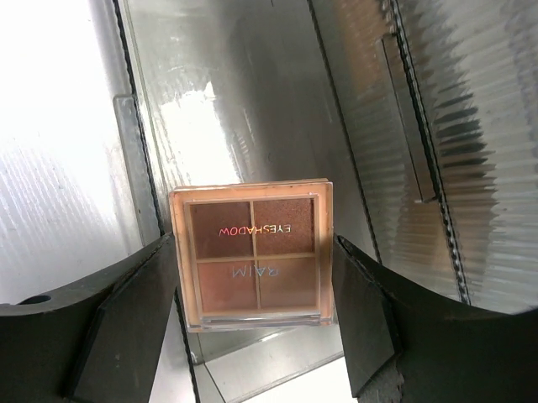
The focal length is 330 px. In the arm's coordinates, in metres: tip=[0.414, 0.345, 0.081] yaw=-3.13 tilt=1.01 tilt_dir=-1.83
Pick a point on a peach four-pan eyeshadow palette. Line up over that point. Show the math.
Peach four-pan eyeshadow palette: pixel (252, 256)
Spot straight below the gripper: (255, 243)
Offset right in the picture ≈ -0.003 m
Offset up in the picture ≈ -0.006 m
Picture right, in the arm's axes = (cos(yaw), sin(yaw)) = (cos(-3.13), sin(-3.13)) = (-1.000, -0.012)
Picture up, in the arm's axes = (-sin(yaw), cos(yaw)) = (0.012, -1.000)
Move = offset right · picture right + offset up · picture up = -0.003 · (-1.000, -0.012) + (-0.006) · (0.012, -1.000) = (0.003, 0.006) m
Target = tip + move = (0.414, 0.345) + (0.003, 0.006) = (0.417, 0.351) m
Length of the move = √(0.003² + 0.006²) = 0.007 m
Lined up before the move (within 0.02 m)? 0.007 < 0.02, so yes
